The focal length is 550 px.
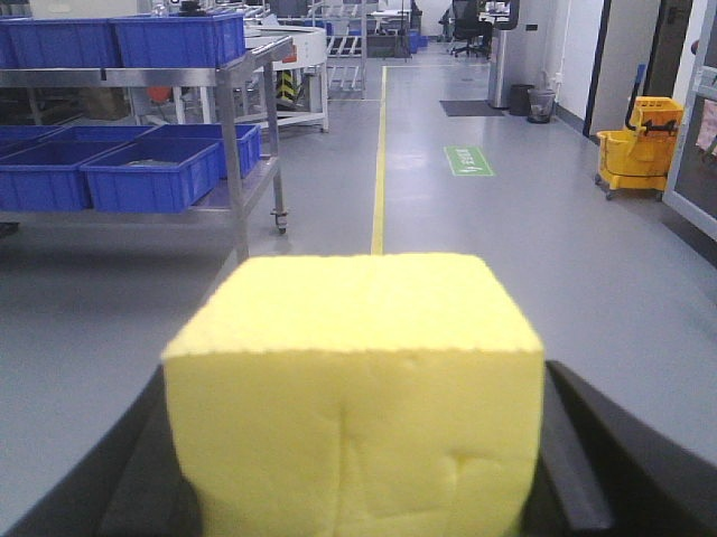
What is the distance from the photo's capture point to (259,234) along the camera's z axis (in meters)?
2.687

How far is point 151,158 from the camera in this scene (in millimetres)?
2276

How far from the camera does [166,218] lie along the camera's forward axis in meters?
1.909

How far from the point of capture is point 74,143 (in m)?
2.296

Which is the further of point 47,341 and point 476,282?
point 47,341

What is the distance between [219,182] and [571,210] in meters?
1.812

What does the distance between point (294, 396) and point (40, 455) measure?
1.658 meters

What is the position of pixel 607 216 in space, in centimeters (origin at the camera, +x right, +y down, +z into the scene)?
(126.6, -16.6, 282.5)

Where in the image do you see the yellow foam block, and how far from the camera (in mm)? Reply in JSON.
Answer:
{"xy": [357, 379], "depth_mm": 76}

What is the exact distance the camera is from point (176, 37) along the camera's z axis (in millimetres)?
1786

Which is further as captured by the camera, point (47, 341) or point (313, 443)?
point (47, 341)

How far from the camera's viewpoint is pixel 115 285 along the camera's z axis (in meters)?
2.250

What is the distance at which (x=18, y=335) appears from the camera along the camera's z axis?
194.0 centimetres

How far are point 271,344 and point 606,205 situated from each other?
125.91 inches

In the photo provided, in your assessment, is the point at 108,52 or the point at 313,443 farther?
the point at 108,52

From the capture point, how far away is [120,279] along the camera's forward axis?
2.299 m

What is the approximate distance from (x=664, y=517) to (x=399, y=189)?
322.6 centimetres

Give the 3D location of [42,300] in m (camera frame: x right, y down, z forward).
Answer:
(-1.220, 0.198, 2.153)
